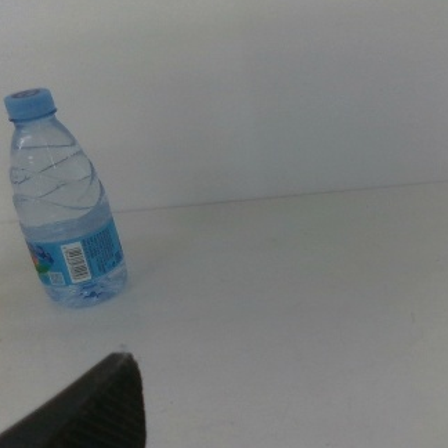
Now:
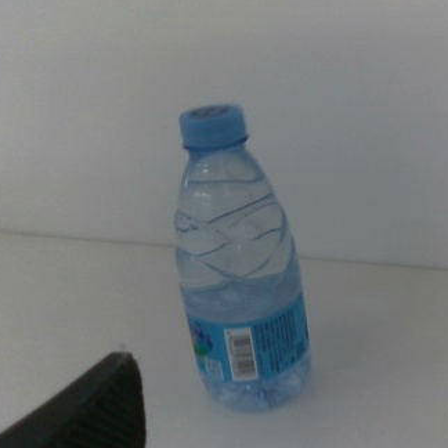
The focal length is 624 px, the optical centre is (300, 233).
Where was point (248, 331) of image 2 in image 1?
[78, 244]
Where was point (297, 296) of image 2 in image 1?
[110, 219]
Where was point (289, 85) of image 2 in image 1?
[72, 75]
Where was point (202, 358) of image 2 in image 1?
[45, 273]
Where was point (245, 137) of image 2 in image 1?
[54, 110]
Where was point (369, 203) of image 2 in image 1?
[150, 160]
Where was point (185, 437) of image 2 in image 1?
[43, 329]
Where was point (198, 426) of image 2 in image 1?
[50, 322]
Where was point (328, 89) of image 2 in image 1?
[104, 76]
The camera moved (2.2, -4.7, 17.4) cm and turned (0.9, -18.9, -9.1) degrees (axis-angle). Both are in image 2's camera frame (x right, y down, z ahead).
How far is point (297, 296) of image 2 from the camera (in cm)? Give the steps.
Match in image 1: (110, 219)
Lens distortion: small
Corrected for the turn = (110, 219) rotated by (-0.9, 18.9, 9.1) degrees = (324, 217)
Disparity in y = 217 - 296 = -79 px
Pixels from centre = 217 - 233 = -16 px
Depth = (focal length × move down - pixels from centre × move ahead) / disparity = (624 × (-4.7) - (-16) × 17.4) / (-79) = (-2932.8 - (-278.4)) / (-79) = -2654.4 / (-79) = 33.6 cm
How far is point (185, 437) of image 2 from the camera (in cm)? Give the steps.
Match in image 1: (43, 329)
Lens distortion: small
Corrected for the turn = (43, 329) rotated by (-0.9, 18.9, 9.1) degrees = (249, 308)
Disparity in y = 308 - 437 = -129 px
Pixels from centre = 308 - 233 = 75 px
Depth = (focal length × move down - pixels from centre × move ahead) / disparity = (624 × (-4.7) - 75 × 17.4) / (-129) = (-2932.8 - 1305) / (-129) = -4237.8 / (-129) = 32.9 cm
